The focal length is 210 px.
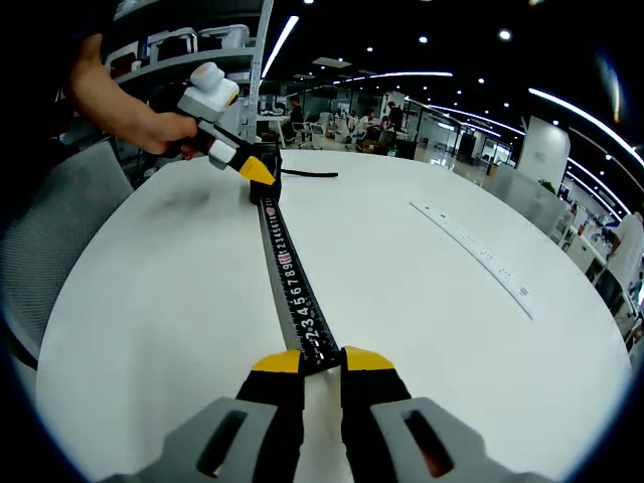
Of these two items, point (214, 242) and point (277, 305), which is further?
point (214, 242)

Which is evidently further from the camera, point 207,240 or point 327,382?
point 207,240

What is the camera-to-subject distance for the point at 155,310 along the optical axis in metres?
0.135

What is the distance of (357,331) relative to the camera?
0.153m

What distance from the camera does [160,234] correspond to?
21.6cm

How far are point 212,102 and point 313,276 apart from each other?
0.249 meters

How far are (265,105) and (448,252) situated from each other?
250.70 inches

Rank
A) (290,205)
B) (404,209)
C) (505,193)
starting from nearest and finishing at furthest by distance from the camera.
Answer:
(290,205) → (404,209) → (505,193)

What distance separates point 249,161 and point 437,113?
6.932 meters

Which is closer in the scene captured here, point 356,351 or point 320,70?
point 356,351

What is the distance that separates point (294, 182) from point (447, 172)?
0.719 meters

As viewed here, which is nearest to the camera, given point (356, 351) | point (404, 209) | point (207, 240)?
point (356, 351)

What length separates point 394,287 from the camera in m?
0.196

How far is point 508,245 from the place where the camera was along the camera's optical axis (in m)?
0.311

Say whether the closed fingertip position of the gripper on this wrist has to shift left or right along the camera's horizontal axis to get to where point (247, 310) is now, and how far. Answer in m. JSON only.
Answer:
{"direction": "left", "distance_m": 0.066}

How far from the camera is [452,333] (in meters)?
0.154

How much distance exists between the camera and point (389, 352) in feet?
0.457

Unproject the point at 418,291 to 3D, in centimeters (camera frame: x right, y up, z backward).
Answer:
(9.1, -4.3, -19.4)

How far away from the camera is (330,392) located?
0.367 ft

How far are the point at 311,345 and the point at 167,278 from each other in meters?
0.156

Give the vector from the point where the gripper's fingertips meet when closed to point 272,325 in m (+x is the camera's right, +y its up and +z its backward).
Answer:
(-0.044, 0.004, -0.023)

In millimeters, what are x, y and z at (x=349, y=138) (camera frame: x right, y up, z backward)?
(581, 2662, -4656)

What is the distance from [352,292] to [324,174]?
31.0 cm

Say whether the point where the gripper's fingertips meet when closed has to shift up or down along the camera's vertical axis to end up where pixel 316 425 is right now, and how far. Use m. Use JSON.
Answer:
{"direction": "down", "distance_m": 0.042}

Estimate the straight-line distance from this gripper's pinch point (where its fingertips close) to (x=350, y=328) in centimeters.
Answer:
3.3

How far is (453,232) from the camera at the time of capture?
1.007ft

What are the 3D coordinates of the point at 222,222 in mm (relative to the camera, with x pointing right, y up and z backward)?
(-133, 33, -253)
